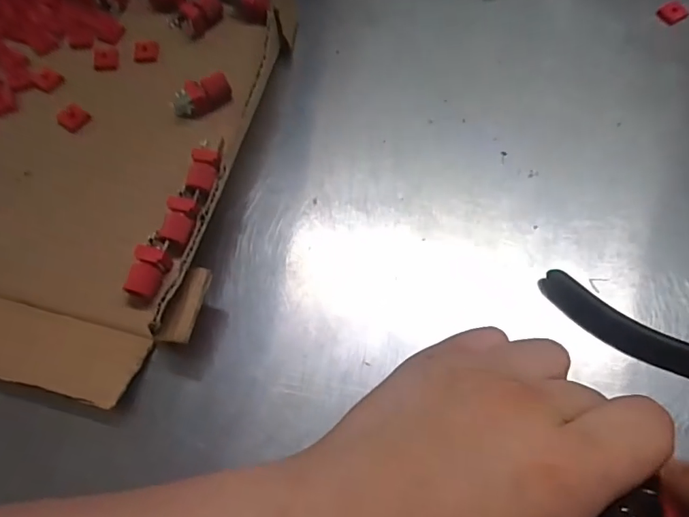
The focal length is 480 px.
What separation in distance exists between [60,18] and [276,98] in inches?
5.62

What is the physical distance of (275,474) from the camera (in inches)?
6.42

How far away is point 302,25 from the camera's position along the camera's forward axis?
1.016ft

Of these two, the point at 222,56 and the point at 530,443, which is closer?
the point at 530,443

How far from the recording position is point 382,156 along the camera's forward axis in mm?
380

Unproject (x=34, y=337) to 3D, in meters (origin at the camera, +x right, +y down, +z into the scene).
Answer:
(-0.270, 0.069, 0.421)

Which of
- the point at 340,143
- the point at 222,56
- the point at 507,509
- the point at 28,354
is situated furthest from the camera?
the point at 28,354

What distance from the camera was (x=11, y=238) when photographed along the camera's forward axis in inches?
10.37

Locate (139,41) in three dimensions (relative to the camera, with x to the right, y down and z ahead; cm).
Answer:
(-12.6, -13.3, 29.6)

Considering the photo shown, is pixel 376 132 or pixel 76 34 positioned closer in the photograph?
pixel 76 34

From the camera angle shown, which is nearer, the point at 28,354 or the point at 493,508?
the point at 493,508

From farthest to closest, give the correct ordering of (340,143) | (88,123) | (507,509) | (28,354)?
(28,354), (340,143), (88,123), (507,509)

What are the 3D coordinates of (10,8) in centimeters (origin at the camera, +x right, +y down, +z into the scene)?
(-20.9, -15.7, 30.3)

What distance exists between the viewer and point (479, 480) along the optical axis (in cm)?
14.2

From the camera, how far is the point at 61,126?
27.5 centimetres

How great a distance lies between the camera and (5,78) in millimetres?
287

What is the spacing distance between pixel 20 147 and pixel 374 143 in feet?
0.758

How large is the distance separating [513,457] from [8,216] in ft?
0.890

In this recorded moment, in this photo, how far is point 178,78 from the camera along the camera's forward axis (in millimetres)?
296

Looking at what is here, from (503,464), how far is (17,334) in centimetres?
41.0

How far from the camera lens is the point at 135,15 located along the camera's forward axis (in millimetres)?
302

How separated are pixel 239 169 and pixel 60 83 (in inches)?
4.81

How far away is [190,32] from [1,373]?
1.010 ft
